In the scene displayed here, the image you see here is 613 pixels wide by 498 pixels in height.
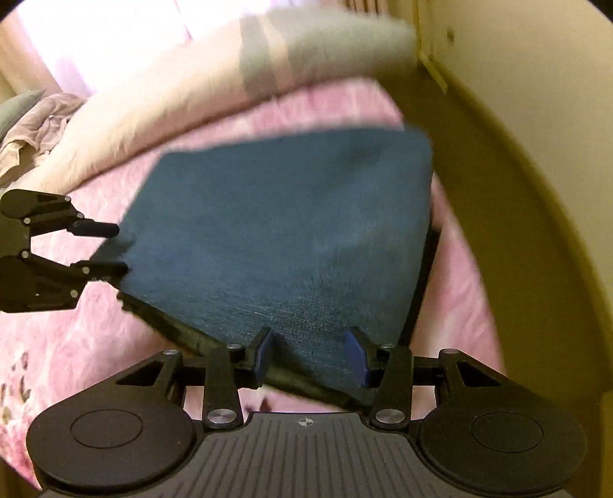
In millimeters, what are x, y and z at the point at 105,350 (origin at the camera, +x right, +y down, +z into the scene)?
(-286, 125, 329)

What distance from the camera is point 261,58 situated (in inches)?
18.13

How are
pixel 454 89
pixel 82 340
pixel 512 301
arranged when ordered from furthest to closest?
pixel 454 89
pixel 512 301
pixel 82 340

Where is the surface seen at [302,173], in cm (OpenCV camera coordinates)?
(0.0, -8.0, 24.4)

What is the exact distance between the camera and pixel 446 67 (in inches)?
54.37

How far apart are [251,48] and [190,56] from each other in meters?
0.334

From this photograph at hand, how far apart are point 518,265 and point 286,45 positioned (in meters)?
1.061

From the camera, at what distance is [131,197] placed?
49.8 centimetres

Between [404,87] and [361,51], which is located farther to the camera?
[404,87]

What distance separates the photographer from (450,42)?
1202 mm

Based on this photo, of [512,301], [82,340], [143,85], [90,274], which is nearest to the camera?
[90,274]

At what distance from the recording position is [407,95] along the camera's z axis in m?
1.430

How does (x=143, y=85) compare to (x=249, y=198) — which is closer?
(x=249, y=198)

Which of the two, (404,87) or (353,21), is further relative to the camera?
(404,87)

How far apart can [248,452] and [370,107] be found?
54.3 centimetres

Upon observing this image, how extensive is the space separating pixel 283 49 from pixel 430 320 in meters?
0.547

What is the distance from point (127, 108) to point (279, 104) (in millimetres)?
417

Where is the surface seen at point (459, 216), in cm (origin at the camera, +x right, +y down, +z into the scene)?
(63.2, -19.3, 102.3)

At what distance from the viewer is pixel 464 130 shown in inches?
48.35

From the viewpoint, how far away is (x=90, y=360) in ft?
1.070

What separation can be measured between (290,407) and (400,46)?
0.686 meters

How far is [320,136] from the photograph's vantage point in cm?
26.0

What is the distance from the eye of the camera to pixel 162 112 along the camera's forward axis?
1.647 feet
